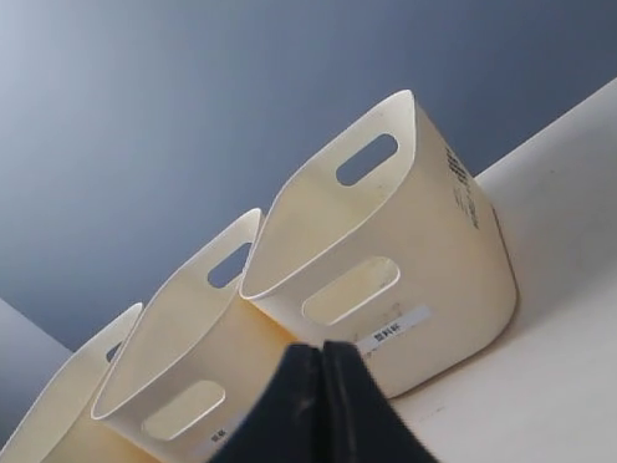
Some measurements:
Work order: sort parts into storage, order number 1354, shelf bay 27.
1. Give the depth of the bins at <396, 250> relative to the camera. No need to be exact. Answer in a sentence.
The scene depth at the bins at <396, 250> is 409 mm.
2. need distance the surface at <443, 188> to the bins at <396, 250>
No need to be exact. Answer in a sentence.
The actual distance between the surface at <443, 188> and the bins at <396, 250> is close to 67 mm.
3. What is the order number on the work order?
1354
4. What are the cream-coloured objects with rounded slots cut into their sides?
Open storage bins
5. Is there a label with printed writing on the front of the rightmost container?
Yes, there is a label with printed writing on it.
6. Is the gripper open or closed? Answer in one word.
Closed
